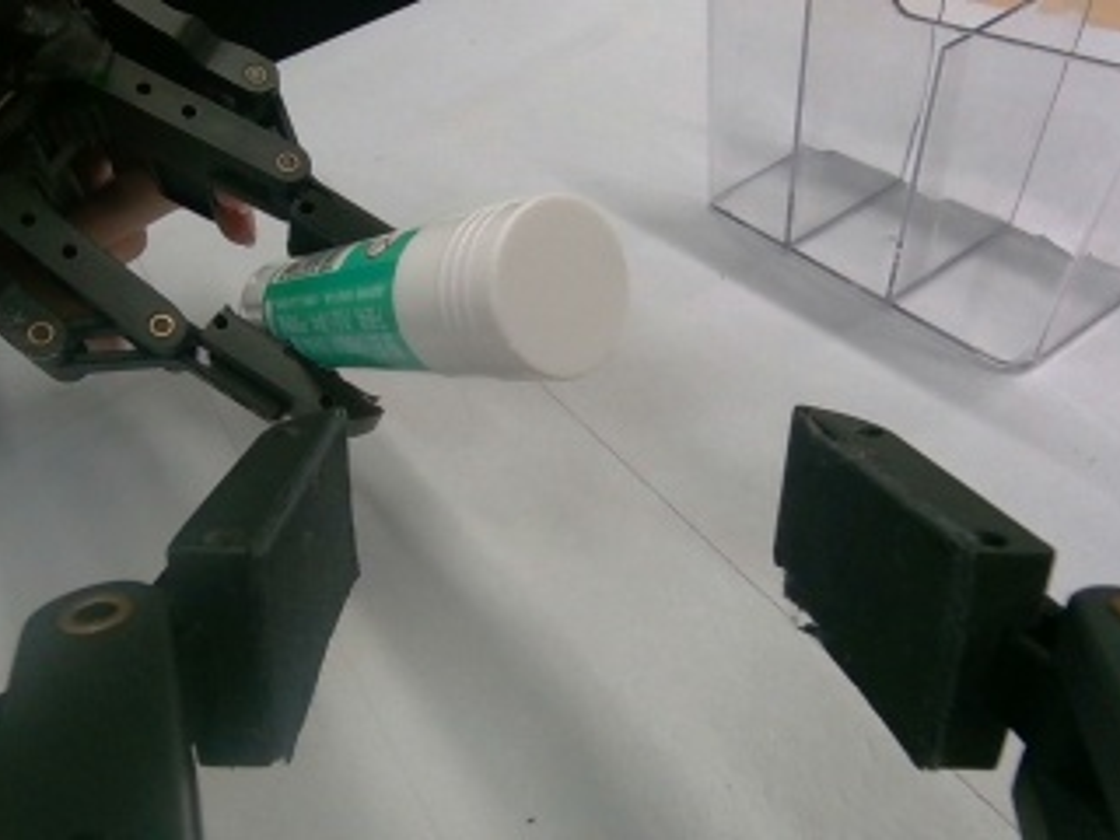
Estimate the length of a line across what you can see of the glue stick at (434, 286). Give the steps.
True span ≈ 2.4 cm
Edge pixels: (434, 225), (434, 369)
Span in the image = 369 - 225 = 144 px
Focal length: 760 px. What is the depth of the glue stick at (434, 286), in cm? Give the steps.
Distance = focal length · true span / span in the image = 760 · 2.4 / 144 = 12.7 cm
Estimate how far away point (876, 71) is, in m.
0.20
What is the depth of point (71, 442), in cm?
27.0
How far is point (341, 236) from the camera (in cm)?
17.8
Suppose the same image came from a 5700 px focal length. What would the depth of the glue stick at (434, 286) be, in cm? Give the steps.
Distance = focal length · true span / span in the image = 5700 · 2.4 / 144 = 95.0 cm
